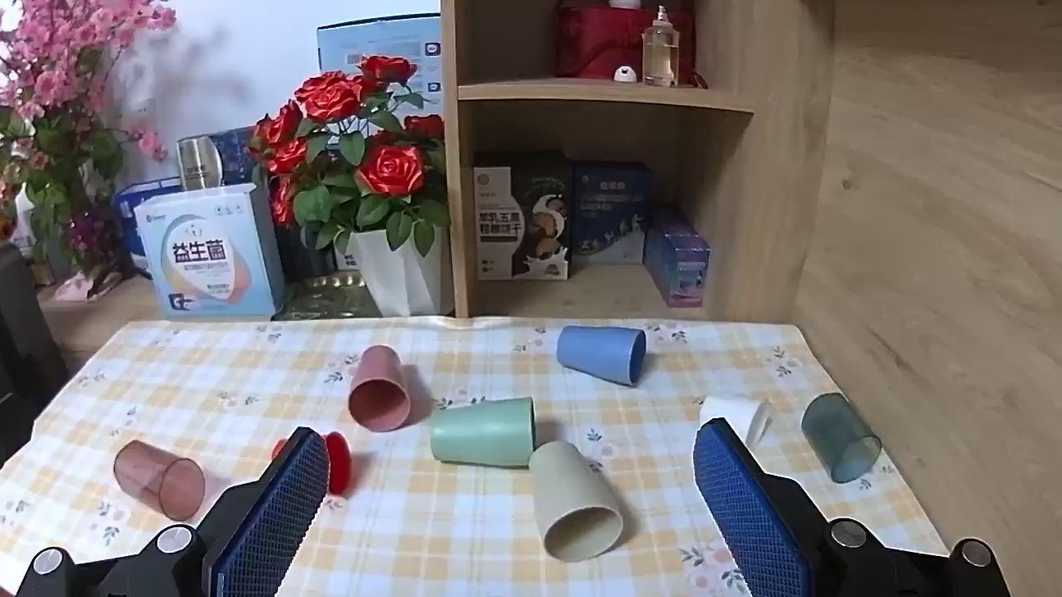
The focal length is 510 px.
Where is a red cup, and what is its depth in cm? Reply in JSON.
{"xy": [152, 475], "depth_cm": 39.4}
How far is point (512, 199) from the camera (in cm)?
89.9
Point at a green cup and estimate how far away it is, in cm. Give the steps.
Location: (480, 435)
Endpoints: (430, 432), (533, 432)
Span in pixels = 533 - 430 = 103 px
True span ≈ 10.5 cm
Distance = focal length · true span / span in pixels = 510 · 10.5 / 103 = 52.0 cm
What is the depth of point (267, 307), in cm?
86.6
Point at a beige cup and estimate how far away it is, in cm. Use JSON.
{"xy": [576, 508], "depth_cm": 38.5}
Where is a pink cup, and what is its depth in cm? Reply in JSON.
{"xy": [380, 398], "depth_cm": 60.1}
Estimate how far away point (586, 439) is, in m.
0.556
